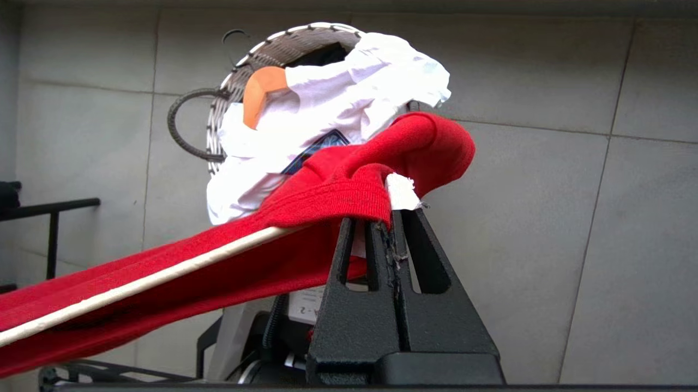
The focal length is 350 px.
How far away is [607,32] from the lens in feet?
2.298

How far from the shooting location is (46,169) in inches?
48.16

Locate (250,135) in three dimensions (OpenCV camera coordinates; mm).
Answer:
(-175, -104, 606)

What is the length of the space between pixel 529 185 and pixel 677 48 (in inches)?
14.22

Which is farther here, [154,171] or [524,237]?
[154,171]

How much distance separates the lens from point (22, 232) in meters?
1.278

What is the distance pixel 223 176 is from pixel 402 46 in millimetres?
368

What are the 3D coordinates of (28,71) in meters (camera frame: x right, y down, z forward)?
(-1.134, -0.437, 1.218)

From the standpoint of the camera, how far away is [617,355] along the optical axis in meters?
0.731

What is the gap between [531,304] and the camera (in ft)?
2.542

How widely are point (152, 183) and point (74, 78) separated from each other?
0.467 meters

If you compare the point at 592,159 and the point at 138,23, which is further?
the point at 138,23

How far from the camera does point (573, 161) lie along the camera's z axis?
0.732 m

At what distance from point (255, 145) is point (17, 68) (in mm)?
1238

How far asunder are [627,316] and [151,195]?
1283 mm

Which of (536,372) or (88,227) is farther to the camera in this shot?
(88,227)

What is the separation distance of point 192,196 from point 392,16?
0.749 m

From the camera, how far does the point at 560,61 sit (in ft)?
2.407

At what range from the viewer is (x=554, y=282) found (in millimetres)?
758

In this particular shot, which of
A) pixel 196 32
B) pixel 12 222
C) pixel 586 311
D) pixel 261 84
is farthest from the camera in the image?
pixel 12 222

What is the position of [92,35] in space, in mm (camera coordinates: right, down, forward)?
(-840, -518, 1125)

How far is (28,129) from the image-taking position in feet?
4.055

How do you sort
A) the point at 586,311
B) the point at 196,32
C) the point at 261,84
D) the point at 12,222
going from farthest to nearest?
1. the point at 12,222
2. the point at 196,32
3. the point at 586,311
4. the point at 261,84
